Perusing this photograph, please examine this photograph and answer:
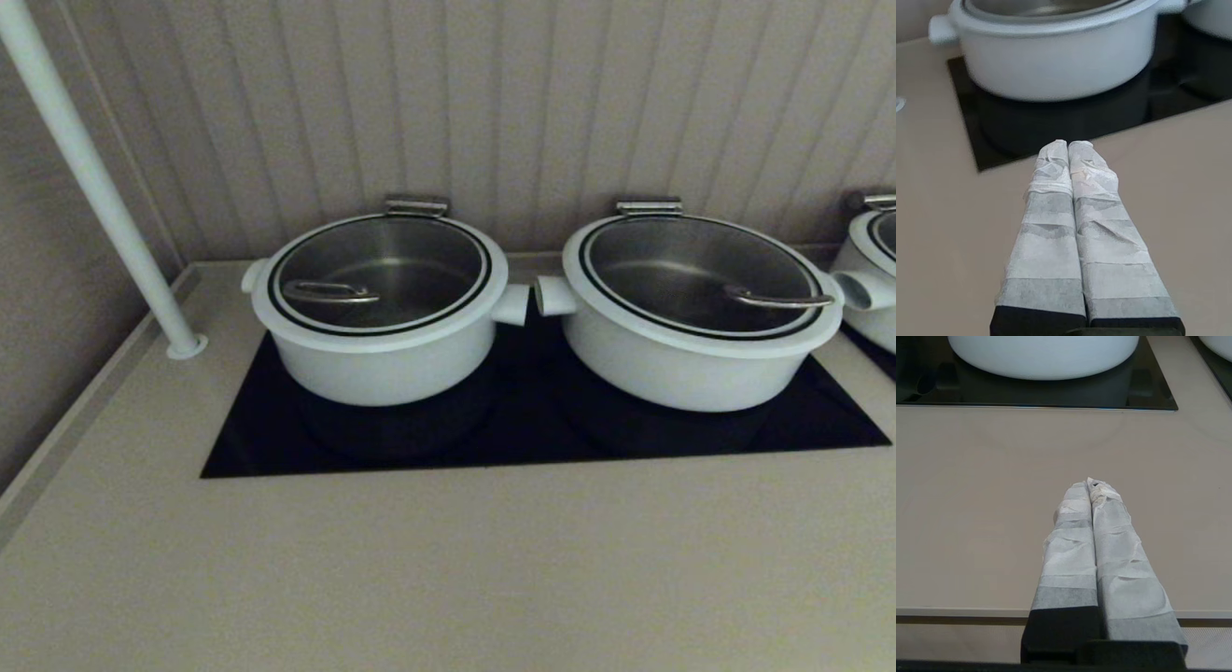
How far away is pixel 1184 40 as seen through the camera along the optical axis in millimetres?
657

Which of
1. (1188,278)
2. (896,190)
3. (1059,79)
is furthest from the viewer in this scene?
(1059,79)

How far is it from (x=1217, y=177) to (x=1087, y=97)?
224 mm

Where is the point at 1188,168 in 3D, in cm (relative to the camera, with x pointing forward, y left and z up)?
(41.4, -14.0, 0.0)

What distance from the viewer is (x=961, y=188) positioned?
16.29 inches

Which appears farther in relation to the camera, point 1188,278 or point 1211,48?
point 1211,48

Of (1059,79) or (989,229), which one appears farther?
(1059,79)

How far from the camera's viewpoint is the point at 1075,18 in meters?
0.45

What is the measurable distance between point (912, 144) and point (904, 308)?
253 millimetres

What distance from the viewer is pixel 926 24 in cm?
73.6

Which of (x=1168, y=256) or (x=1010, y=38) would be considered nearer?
(x=1168, y=256)

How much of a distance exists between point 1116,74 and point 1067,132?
116 millimetres

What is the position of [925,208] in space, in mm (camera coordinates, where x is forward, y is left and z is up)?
(394, 159, -46)

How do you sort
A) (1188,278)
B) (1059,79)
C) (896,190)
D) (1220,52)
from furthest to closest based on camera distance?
(1220,52), (1059,79), (896,190), (1188,278)

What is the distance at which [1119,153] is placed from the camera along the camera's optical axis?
1.453 feet

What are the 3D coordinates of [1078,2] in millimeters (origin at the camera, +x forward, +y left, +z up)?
(716, -27, 331)

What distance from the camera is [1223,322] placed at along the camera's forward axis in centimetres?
28.4

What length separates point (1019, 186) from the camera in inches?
16.20

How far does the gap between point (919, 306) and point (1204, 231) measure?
274 millimetres

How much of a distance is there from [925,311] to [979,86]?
1.288 feet

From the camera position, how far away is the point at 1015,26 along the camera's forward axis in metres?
0.45

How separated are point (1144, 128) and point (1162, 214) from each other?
148mm

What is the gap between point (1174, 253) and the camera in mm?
333
